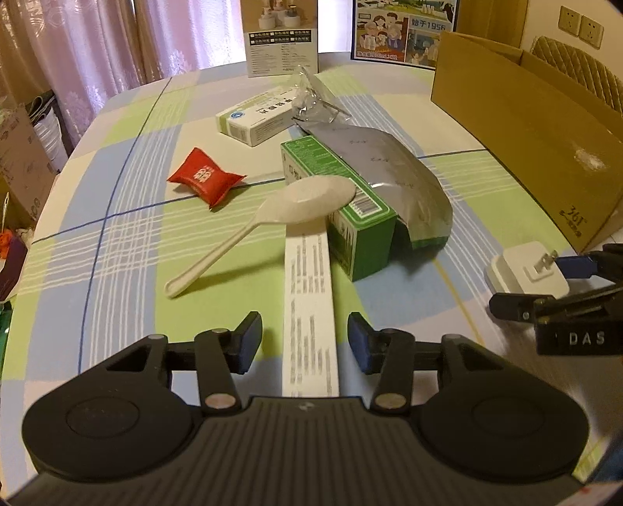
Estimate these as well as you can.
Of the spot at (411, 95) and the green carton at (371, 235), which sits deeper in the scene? the spot at (411, 95)
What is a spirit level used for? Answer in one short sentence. A spirit level is used to check whether a surface is perfectly horizontal or vertical.
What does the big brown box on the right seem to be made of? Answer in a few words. Brown cardboard
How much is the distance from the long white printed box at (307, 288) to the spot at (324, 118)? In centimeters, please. ~18.5 cm
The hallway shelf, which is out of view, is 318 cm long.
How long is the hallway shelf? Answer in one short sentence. The hallway shelf is 318 cm long.
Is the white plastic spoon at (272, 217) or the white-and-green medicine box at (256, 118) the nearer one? the white plastic spoon
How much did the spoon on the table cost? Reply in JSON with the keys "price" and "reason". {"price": null, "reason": "The photo doesn't show what the spoon cost, so I can't tell."}
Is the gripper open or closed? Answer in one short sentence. The gripper is open, with a gap between its two fingers.
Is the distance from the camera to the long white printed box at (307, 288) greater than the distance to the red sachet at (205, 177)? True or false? false
